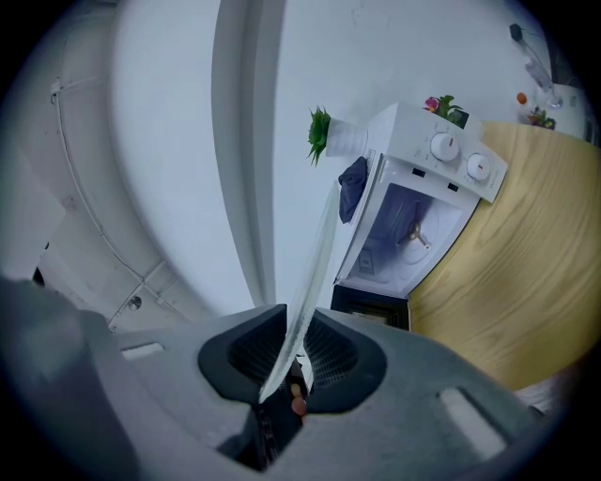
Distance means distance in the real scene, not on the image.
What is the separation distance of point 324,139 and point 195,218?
0.763 m

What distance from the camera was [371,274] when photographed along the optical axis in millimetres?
416

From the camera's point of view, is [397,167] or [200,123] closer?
[397,167]

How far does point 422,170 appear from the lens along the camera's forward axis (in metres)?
0.170

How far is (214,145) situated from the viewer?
0.397 metres

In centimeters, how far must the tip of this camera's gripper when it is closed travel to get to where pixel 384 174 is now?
23.5

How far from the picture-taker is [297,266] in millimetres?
908

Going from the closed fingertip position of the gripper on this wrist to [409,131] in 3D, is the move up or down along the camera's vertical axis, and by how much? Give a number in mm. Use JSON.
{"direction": "up", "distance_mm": 194}

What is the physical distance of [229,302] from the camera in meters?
1.471

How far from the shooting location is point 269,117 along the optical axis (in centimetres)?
43.1

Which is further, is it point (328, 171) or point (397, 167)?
point (328, 171)

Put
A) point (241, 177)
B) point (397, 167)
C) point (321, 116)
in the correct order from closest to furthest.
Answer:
point (397, 167) → point (321, 116) → point (241, 177)

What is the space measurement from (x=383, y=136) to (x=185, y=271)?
6.672ft

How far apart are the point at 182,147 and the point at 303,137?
50.7cm

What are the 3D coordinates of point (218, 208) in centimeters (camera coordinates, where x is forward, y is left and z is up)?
(57.8, 36.5, 13.9)

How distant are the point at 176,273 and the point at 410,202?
2.796 m

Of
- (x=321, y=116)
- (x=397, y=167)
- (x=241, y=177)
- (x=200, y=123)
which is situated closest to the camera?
(x=397, y=167)

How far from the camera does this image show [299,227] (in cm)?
71.3

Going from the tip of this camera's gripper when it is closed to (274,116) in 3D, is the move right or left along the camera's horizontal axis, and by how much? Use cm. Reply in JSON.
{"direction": "left", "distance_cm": 8.6}

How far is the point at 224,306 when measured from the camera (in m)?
1.734

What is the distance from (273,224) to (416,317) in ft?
2.325

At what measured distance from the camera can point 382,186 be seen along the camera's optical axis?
21.2 centimetres

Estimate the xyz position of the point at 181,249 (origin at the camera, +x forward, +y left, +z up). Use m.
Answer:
(1.052, 1.054, -0.093)

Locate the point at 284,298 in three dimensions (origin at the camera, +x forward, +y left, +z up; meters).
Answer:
(1.266, 0.147, -0.555)

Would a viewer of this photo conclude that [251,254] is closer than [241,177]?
No

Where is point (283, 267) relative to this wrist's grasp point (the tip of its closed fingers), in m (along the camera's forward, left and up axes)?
(0.856, 0.108, -0.142)

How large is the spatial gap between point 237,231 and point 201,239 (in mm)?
330
